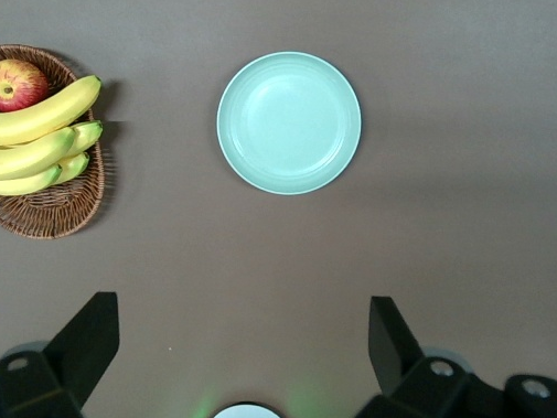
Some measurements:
**Set the gripper width for the plate at pixel [290, 121]: how wide is it?**
I'd say 20.1 centimeters.

**distance from camera to the basket at pixel [38, 210]?**
64.2 centimeters, roughly.

**depth from camera for the plate at pixel [290, 121]**
I'd estimate 60.9 centimeters.

